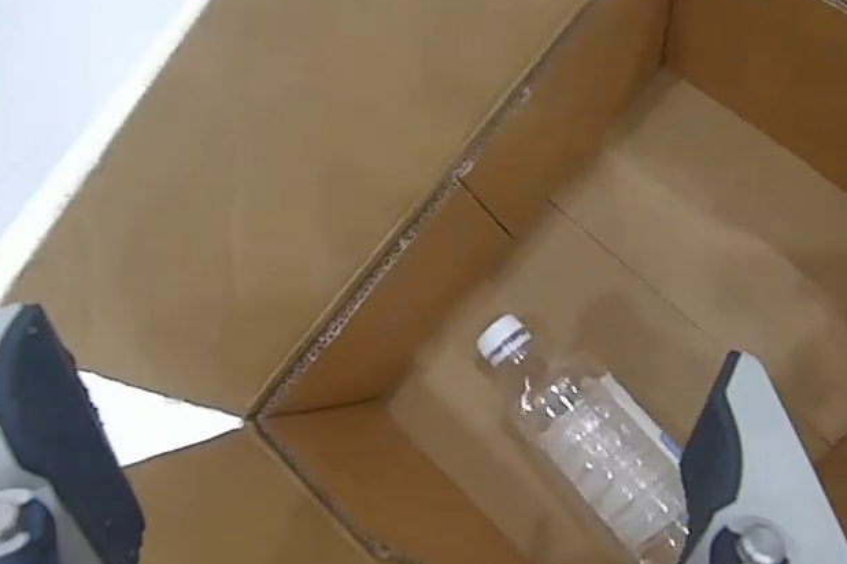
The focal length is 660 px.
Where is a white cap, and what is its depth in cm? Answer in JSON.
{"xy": [507, 333], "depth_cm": 38.6}
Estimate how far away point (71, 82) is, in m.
1.355
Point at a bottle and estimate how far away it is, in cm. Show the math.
Position in the image: (574, 412)
Edges: (559, 474), (640, 408)
Apparent size = sqrt((640 - 559)^2 + (474 - 408)^2) = 104 px
Physical size: about 6.2 cm
Depth = focal length * physical size / apparent size = 660 * 6.2 / 104 = 39.3 cm
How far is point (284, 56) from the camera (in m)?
0.220
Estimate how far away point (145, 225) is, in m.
0.231
